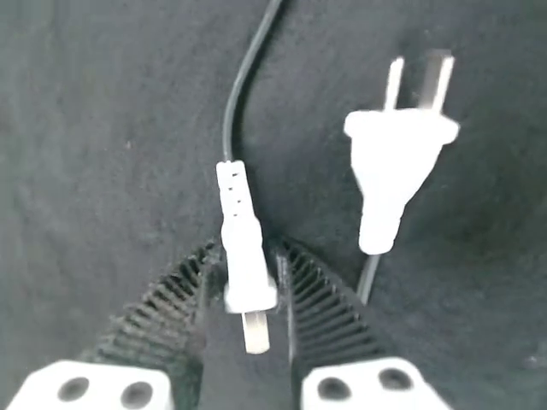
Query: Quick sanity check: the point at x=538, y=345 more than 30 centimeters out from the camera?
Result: no
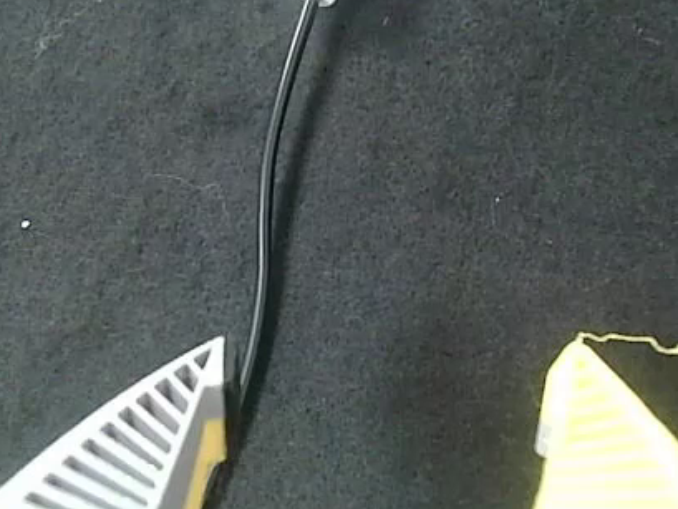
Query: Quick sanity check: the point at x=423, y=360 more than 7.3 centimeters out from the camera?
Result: yes
